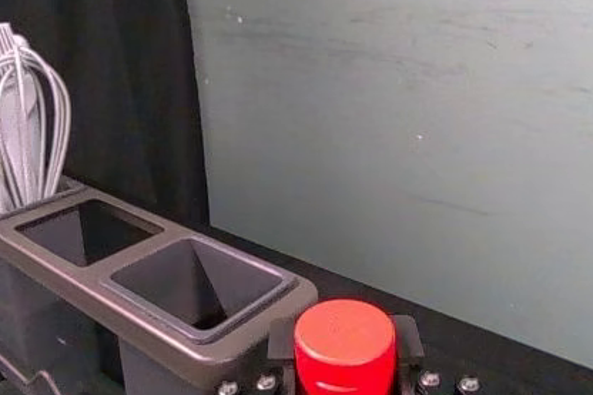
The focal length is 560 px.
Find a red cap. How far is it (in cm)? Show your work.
Pixel: (344, 352)
Edges: (294, 363), (396, 363)
Size in the image = 396 - 294 = 102 px
Real size ~ 2.6 cm
Distance = focal length * real size / size in the image = 560 * 2.6 / 102 = 14.3 cm
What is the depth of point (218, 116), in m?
0.99
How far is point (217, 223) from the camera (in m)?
1.07
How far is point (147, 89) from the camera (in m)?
0.96
